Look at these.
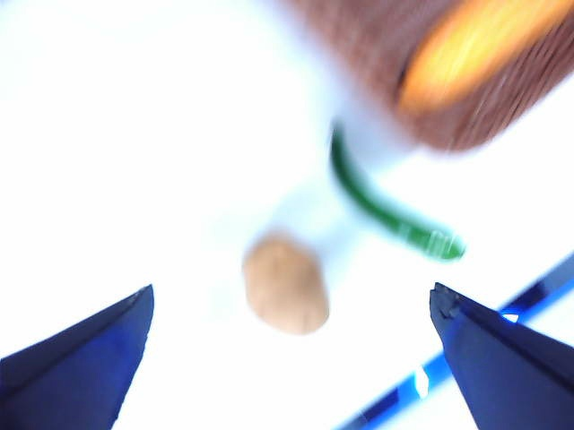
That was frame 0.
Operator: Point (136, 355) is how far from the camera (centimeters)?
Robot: 8.6 centimeters
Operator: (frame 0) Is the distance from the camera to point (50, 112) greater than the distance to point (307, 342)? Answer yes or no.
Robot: yes
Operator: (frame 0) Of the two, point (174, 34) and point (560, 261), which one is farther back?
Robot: point (174, 34)
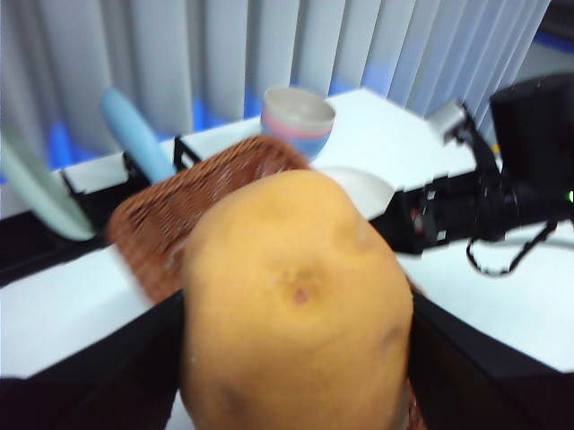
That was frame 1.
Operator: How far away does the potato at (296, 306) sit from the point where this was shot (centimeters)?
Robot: 8.7 centimeters
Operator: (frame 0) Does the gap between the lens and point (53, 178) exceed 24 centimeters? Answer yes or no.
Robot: yes
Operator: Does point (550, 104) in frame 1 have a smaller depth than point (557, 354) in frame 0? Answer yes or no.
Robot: no
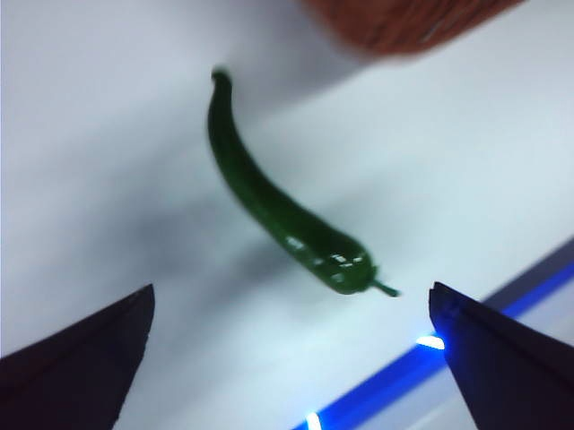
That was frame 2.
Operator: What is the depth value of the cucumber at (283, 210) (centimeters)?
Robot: 23.2 centimeters
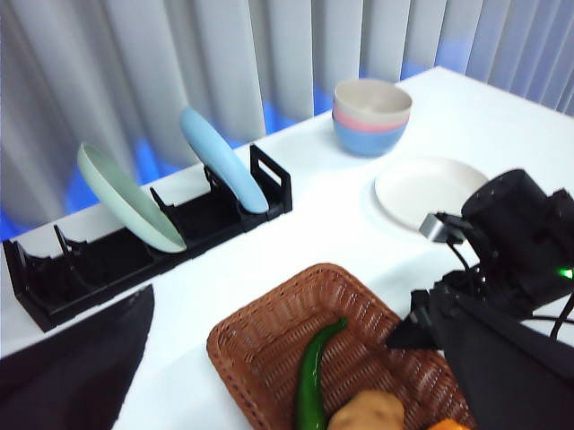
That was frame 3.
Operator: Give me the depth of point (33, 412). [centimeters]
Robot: 7.8 centimeters
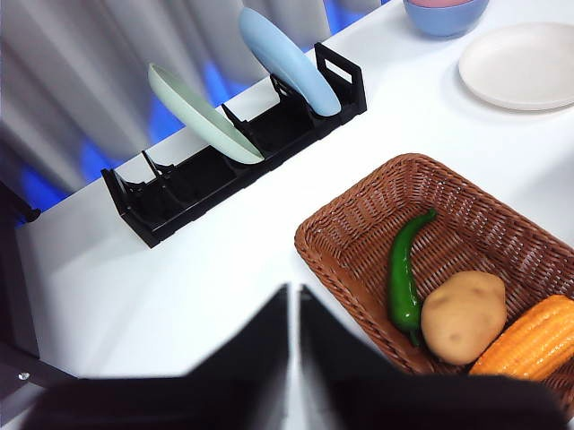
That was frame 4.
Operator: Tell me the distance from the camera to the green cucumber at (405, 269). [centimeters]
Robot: 42.9 centimeters
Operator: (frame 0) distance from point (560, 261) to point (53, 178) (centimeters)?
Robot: 45.9 centimeters
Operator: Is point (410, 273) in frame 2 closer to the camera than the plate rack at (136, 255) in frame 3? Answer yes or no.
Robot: yes
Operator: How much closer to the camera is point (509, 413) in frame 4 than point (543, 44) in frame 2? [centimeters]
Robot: 25.1 centimeters
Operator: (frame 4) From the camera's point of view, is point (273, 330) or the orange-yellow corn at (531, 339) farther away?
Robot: the orange-yellow corn at (531, 339)
